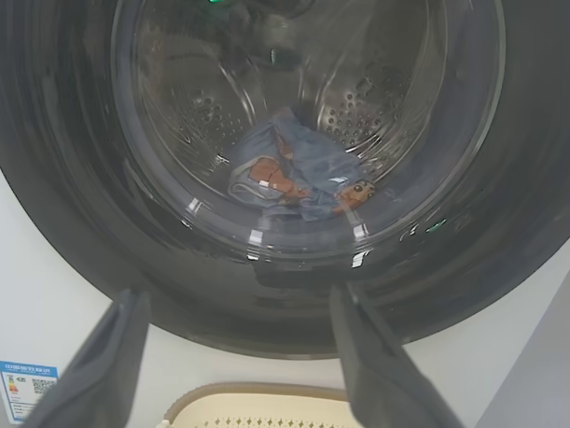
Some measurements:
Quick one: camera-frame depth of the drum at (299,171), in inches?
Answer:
About 18.4 inches.
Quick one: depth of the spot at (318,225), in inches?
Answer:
About 17.7 inches.
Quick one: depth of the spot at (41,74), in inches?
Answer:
About 12.9 inches.
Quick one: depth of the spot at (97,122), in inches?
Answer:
About 14.1 inches.
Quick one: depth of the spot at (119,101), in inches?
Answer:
About 14.3 inches.
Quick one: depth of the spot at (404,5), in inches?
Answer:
About 13.2 inches.
